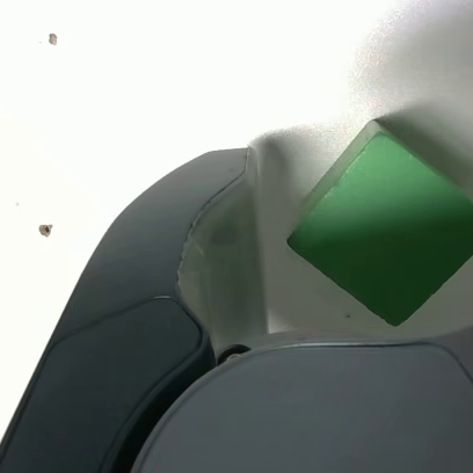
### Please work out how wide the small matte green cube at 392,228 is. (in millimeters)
41 millimeters

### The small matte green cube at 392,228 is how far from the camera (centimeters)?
12.4 centimeters

